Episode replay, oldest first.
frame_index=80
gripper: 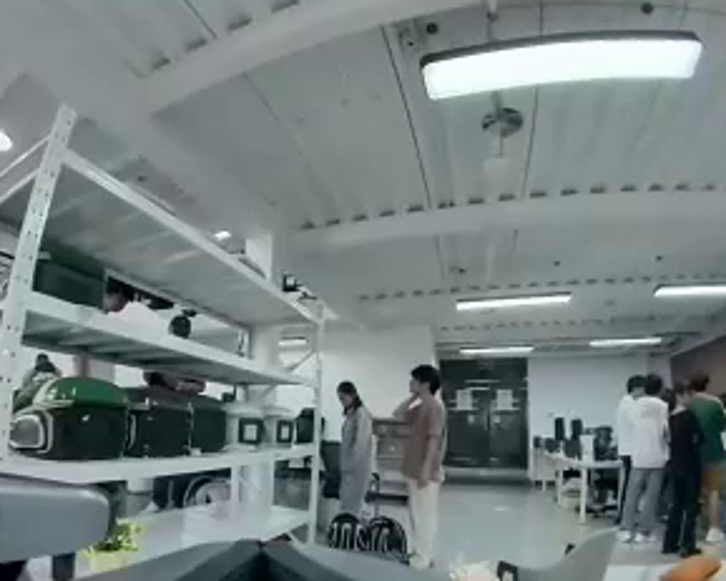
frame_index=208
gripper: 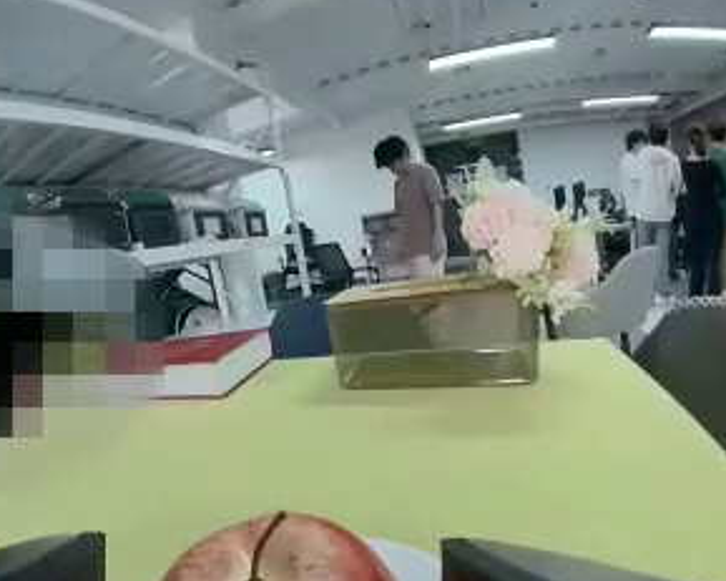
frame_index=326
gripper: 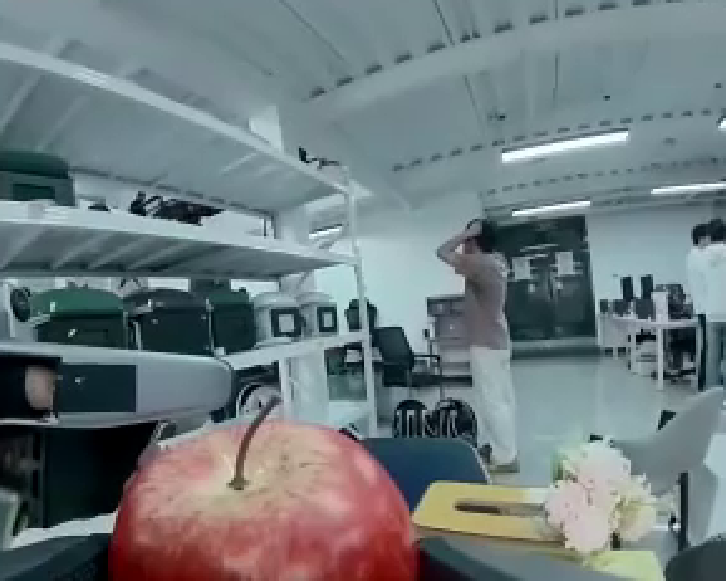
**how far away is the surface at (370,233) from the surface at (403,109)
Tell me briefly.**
265 centimetres or so.

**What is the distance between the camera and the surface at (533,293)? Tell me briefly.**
Somewhere near 622 centimetres.

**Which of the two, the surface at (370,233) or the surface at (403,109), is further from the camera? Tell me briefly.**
I think the surface at (370,233).

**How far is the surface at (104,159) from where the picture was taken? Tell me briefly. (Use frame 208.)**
That's 121 centimetres.

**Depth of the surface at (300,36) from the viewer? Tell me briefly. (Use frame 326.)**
233 centimetres or so.

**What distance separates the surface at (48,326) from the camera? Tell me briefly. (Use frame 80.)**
Looks like 85 centimetres.

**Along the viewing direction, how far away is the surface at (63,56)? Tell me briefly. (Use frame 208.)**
Somewhere near 106 centimetres.

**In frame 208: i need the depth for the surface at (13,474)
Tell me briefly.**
I'd estimate 26 centimetres.

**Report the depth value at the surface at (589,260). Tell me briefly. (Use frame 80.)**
That's 416 centimetres.

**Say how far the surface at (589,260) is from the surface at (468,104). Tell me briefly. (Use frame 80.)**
Around 275 centimetres.

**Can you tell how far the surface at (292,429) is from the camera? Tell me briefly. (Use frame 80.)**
It's 231 centimetres away.

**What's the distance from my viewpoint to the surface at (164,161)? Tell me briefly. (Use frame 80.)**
I'd estimate 213 centimetres.

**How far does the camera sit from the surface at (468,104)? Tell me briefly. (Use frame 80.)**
224 centimetres.

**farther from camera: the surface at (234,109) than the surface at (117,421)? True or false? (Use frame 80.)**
true

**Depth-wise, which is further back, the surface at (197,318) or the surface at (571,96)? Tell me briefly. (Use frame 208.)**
Looks like the surface at (571,96).

